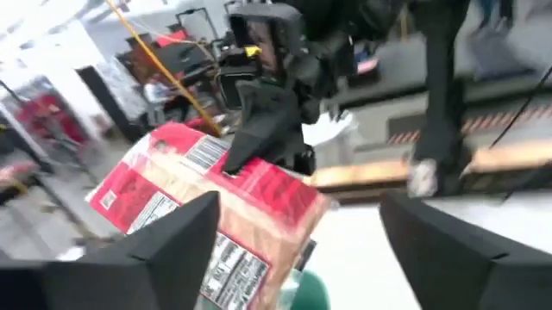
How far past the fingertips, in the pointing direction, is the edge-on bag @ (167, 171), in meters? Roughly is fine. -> About 0.10 meters
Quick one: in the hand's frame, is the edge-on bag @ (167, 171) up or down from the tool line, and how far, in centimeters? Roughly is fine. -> Down 3 centimeters
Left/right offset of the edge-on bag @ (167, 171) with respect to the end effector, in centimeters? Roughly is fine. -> Left 10 centimeters
